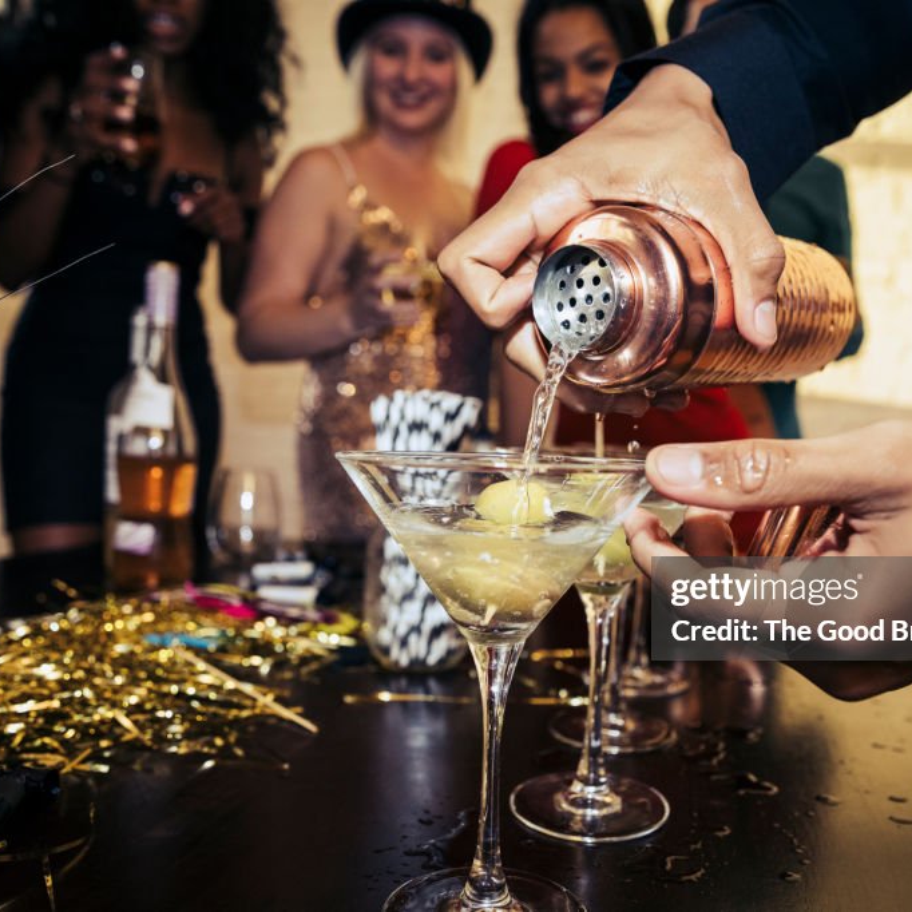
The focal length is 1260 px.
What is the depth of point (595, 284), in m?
0.597
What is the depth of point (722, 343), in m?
0.610
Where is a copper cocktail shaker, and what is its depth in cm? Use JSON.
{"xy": [678, 305], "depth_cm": 59.0}
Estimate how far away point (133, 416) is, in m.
1.039
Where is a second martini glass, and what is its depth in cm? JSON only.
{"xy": [590, 781], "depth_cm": 65.2}
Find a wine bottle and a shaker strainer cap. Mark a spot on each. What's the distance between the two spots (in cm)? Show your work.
Wine bottle: at (151, 452), depth: about 104.1 cm
Shaker strainer cap: at (577, 296), depth: about 60.5 cm
Difference in the image plane: about 34.1 cm
Depth difference = 104.1 - 60.5 = 43.6 cm
Straight-line distance = sqrt(difference in the image plane^2 + depth difference^2) = sqrt(34.1^2 + 43.6^2) = 55.4 cm
